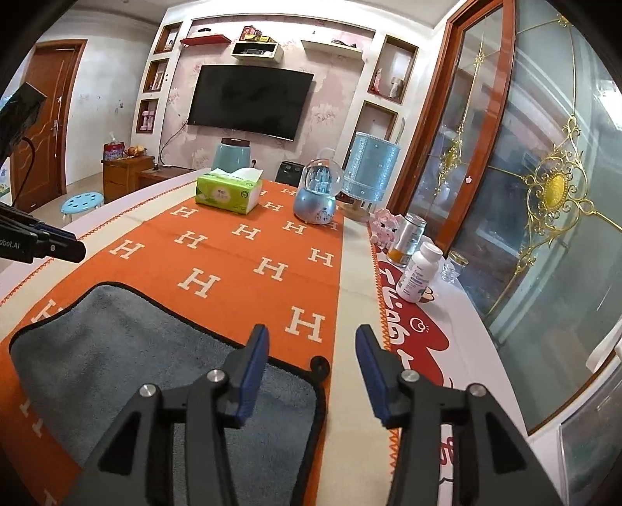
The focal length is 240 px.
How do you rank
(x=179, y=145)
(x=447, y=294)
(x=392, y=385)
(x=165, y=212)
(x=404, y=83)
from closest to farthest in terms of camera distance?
(x=392, y=385) → (x=165, y=212) → (x=447, y=294) → (x=404, y=83) → (x=179, y=145)

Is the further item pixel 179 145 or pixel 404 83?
pixel 179 145

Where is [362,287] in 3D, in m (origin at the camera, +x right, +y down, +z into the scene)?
(0.082, 0.033, 0.388)

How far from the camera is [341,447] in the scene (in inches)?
6.38

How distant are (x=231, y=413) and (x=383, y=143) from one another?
64.7cm

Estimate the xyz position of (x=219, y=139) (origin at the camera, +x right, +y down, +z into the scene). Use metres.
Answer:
(-0.869, -1.196, 1.872)

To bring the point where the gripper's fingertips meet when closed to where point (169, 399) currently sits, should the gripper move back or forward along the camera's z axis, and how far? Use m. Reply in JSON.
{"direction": "back", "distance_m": 0.065}

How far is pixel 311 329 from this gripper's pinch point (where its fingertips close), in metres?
0.155

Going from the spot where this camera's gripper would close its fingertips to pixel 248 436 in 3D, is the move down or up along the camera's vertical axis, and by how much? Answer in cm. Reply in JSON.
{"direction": "down", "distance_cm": 9.1}

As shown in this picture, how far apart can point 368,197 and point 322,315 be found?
436 mm

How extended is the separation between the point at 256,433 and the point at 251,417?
0.60 inches

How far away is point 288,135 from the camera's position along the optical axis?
177.1 cm

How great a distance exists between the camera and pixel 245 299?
28.9cm

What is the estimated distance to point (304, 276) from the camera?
14.44 inches

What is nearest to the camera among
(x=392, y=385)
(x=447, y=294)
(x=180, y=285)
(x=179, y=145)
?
(x=392, y=385)

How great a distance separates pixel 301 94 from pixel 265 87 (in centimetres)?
31.7

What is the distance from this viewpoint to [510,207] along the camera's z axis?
425mm

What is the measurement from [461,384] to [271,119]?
2.100 metres

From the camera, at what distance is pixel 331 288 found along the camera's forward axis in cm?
36.2

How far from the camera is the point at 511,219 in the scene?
41.5 centimetres

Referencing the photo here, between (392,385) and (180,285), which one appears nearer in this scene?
(392,385)

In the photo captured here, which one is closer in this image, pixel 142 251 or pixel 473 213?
pixel 142 251

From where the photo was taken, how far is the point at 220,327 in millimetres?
240

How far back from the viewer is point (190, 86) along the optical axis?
1582mm

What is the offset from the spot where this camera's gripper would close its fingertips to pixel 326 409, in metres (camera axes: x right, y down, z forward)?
(0.012, 0.096, 0.065)

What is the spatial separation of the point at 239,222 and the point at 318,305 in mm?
254

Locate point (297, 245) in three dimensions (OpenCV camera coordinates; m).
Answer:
(-0.028, -0.041, 0.445)
